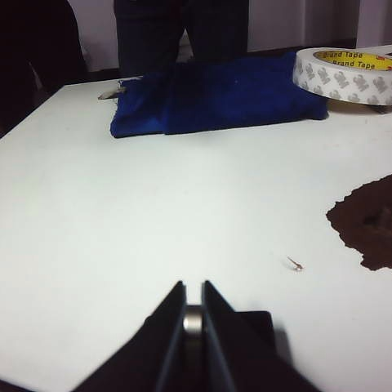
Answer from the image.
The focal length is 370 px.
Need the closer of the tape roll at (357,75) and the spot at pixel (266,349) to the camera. spot at pixel (266,349)
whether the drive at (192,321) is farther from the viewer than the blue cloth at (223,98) nope
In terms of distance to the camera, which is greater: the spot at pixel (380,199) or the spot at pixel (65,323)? spot at pixel (380,199)
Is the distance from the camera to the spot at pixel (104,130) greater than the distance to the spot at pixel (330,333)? yep
